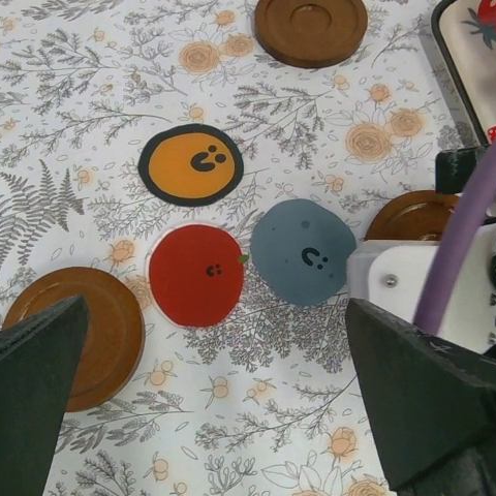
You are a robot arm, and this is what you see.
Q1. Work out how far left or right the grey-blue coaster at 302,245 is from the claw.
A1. 6.8 cm right.

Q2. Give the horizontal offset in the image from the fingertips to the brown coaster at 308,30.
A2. 8.7 cm right.

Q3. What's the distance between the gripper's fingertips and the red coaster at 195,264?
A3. 21.2 cm.

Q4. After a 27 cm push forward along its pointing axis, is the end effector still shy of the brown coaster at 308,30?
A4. Yes.

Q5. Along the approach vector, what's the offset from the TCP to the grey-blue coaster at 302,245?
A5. 15.5 cm.

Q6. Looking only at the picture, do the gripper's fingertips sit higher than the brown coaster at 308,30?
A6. No.

